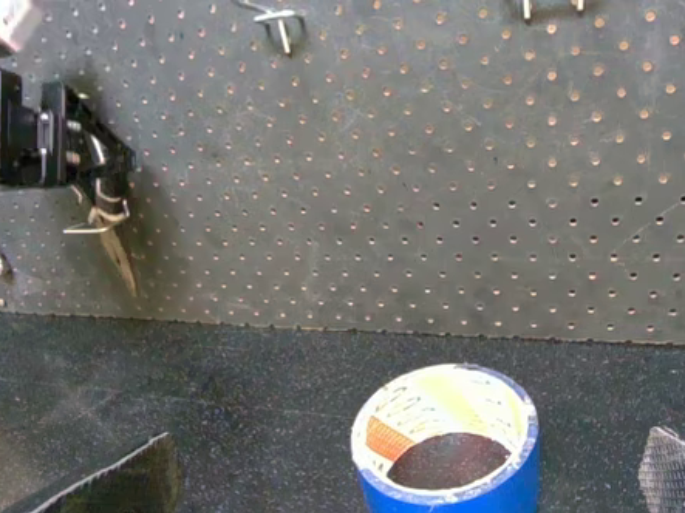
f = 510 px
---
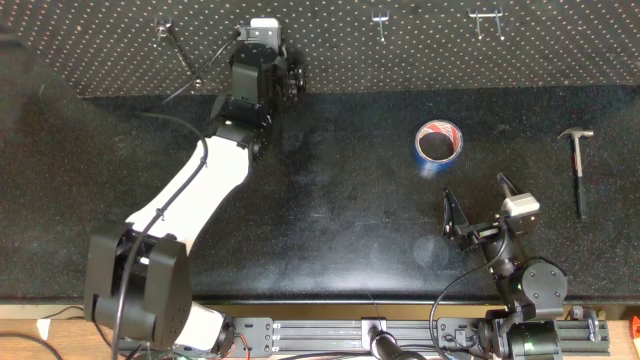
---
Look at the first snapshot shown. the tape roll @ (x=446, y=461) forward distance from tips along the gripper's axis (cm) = 11.3
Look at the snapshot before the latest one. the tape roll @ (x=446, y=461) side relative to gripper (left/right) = right
